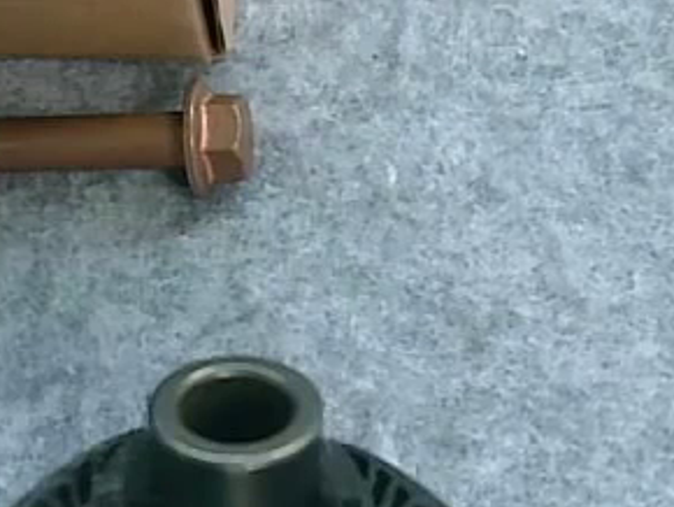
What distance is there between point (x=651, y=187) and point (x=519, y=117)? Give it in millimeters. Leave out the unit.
27
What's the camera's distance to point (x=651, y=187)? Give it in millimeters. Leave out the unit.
186
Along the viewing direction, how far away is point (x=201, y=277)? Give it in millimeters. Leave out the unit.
188
